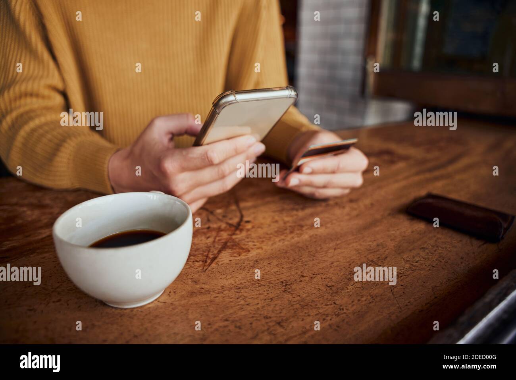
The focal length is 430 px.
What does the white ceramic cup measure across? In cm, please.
Approx. 9.7 cm
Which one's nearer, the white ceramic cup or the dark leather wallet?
The white ceramic cup
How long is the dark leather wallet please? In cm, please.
Approx. 10.4 cm
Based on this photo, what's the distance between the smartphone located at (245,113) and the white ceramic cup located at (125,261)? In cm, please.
Approx. 18.7 cm
